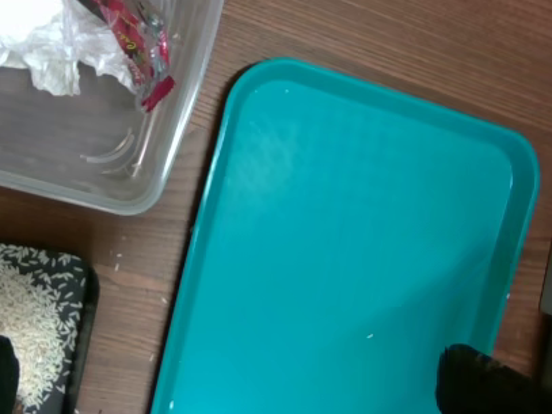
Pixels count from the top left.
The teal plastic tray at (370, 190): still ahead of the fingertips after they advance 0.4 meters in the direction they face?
No
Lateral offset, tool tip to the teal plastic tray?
About 0.123 meters right, I think.
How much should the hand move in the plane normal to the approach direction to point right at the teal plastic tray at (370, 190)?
Go 0.123 meters right and 0.085 meters down.
